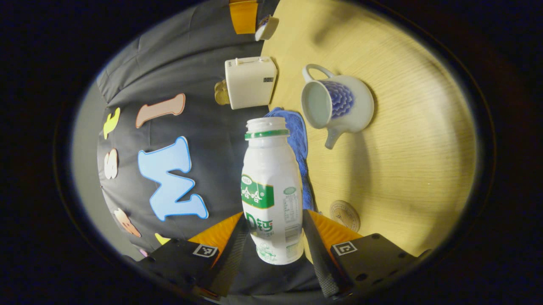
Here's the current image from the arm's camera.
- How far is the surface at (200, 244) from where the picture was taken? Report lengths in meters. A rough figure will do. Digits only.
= 0.06
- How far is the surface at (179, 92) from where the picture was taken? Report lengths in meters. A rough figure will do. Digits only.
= 0.51
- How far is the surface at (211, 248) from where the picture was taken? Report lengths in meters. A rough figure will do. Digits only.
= 0.06
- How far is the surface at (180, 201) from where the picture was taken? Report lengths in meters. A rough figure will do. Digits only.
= 0.48
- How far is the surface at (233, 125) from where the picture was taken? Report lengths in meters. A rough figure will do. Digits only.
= 0.60
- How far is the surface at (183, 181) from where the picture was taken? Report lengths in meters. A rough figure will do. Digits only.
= 0.50
